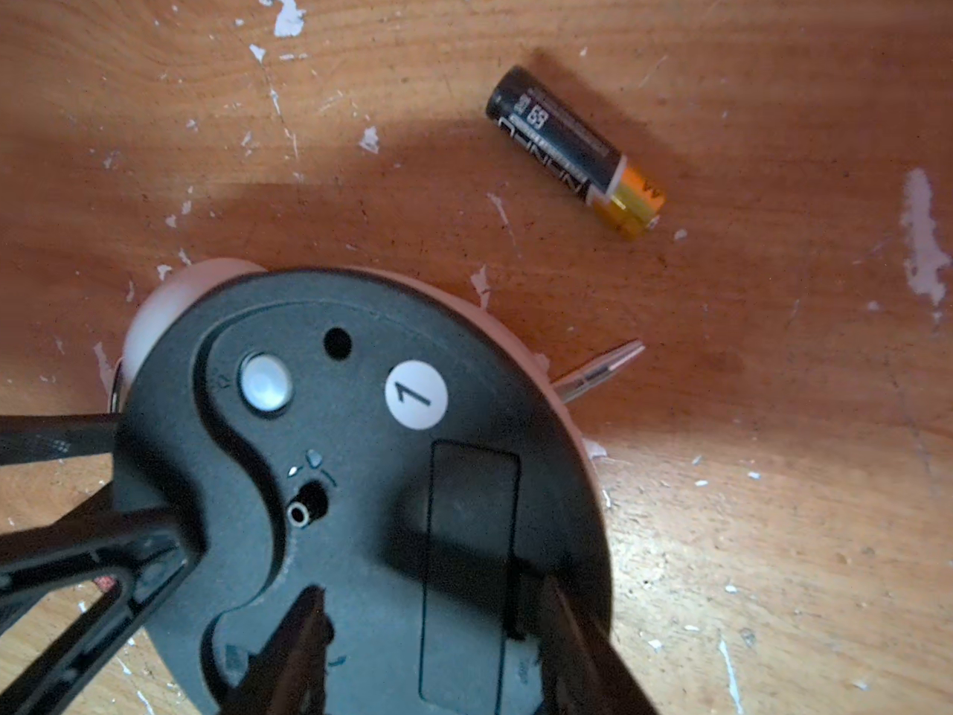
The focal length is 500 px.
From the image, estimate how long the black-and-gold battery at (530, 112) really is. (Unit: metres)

0.049 m, roughly.

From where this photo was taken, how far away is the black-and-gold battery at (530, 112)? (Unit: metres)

Maybe 0.121 m.

